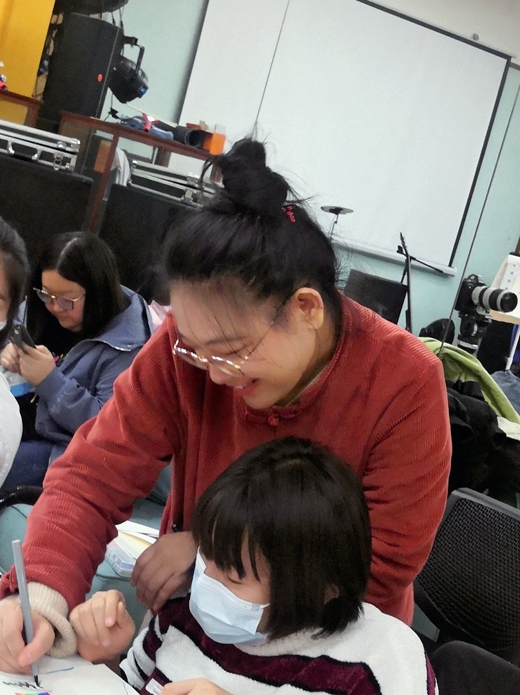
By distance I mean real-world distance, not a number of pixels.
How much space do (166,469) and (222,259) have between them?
5.07 ft

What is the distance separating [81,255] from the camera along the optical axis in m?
2.87

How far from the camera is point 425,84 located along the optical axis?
5030 mm

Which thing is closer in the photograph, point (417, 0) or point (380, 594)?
point (380, 594)

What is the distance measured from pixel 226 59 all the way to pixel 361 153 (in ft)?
2.89

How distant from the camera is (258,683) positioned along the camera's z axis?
3.74 ft

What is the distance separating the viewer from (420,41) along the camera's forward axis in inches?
196

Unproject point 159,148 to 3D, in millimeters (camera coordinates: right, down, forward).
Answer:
(-477, -947, 4368)

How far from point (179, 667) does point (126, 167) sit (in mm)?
3394

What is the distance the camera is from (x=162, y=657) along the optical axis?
4.02 feet

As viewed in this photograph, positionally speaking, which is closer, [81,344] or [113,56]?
[81,344]

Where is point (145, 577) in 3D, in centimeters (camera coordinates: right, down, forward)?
(-16, 32, 127)

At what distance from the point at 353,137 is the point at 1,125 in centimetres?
188

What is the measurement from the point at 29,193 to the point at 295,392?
3.06 metres

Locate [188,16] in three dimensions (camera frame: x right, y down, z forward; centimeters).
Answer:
(-37, -172, 477)

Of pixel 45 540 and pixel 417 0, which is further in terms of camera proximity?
pixel 417 0

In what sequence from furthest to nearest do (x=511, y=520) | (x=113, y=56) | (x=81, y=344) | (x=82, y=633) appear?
1. (x=113, y=56)
2. (x=81, y=344)
3. (x=511, y=520)
4. (x=82, y=633)

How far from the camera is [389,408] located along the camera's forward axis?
49.9 inches

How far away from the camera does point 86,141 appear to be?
445 centimetres

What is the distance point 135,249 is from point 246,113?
1106 mm

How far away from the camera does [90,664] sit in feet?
3.67

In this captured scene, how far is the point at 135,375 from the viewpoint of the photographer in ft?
4.46

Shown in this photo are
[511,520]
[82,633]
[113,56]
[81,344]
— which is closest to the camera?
[82,633]
